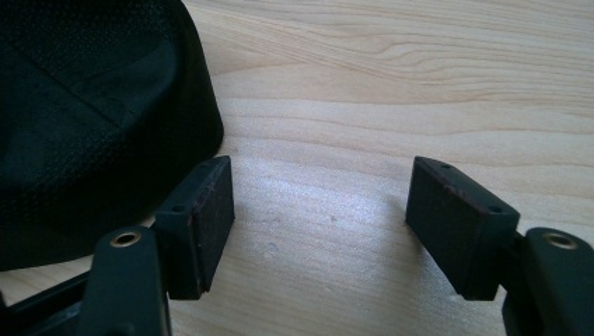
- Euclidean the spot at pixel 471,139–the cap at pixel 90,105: 5 inches
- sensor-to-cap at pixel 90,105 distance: 3 inches
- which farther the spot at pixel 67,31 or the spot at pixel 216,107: the spot at pixel 216,107
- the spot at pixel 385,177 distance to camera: 4 inches
